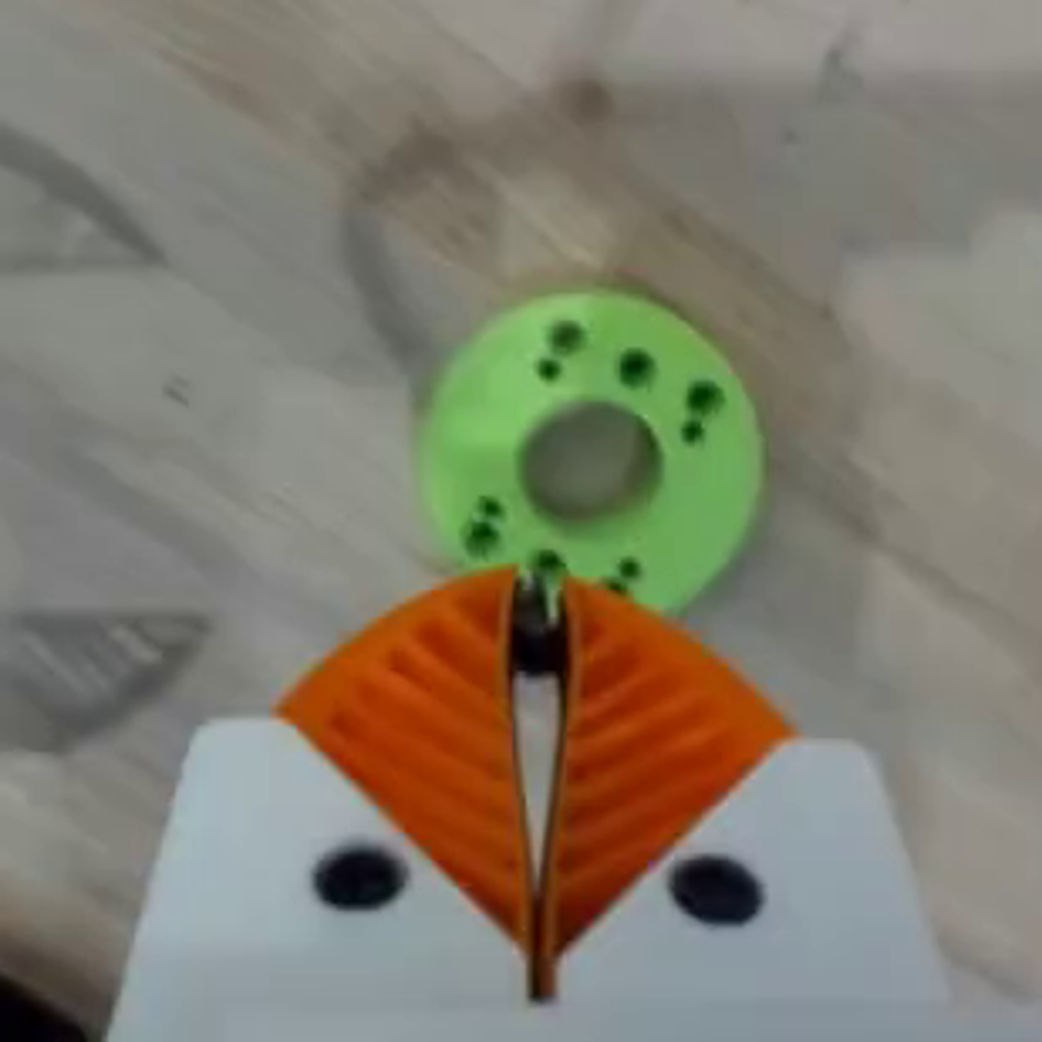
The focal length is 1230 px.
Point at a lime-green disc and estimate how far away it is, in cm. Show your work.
Location: (591, 456)
Endpoints: (432, 403), (760, 478)
Size in pixels = √((760 − 432)² + (478 − 403)²) = 336 px
True size ≈ 8.8 cm
Distance from the camera = focal length × true size / size in pixels = 1230 × 8.8 / 336 = 32.2 cm
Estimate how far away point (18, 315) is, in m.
0.334
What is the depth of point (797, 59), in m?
0.305
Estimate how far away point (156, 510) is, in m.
0.350
